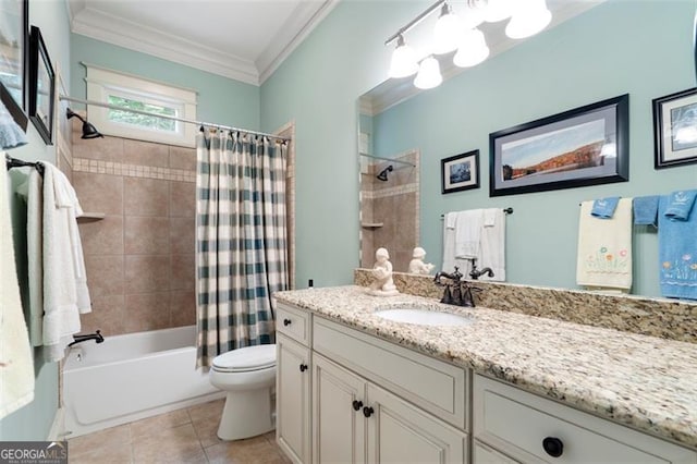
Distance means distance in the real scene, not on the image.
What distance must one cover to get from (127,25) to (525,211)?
10.3 ft

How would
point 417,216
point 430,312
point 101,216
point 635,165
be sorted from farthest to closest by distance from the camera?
point 101,216
point 417,216
point 430,312
point 635,165

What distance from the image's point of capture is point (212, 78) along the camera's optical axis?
295 centimetres

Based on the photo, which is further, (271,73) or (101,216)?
(271,73)

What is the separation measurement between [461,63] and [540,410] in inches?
51.5

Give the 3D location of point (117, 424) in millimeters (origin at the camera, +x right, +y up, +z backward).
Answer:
(-1450, -1205, -1979)

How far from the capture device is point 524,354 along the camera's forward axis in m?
0.72

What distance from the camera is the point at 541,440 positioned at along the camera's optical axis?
0.61m

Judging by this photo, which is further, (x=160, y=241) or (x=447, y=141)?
(x=160, y=241)

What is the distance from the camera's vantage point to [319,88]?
7.34 ft

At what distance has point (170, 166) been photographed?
2795 millimetres

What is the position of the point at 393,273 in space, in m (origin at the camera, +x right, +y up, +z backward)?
(0.24, -0.22, -1.66)

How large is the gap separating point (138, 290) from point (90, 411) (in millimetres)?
961

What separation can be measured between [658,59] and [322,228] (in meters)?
1.76

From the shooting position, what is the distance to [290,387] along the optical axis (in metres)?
1.52

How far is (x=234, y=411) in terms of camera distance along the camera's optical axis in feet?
6.08

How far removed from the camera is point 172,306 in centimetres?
277

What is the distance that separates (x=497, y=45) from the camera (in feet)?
4.11

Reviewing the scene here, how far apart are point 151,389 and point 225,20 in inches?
106

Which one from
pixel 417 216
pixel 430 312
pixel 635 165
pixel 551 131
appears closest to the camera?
pixel 635 165

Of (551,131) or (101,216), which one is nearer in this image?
(551,131)

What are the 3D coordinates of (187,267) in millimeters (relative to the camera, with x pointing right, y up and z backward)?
(-1452, -320, -2854)

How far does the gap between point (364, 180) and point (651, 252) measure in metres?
1.31
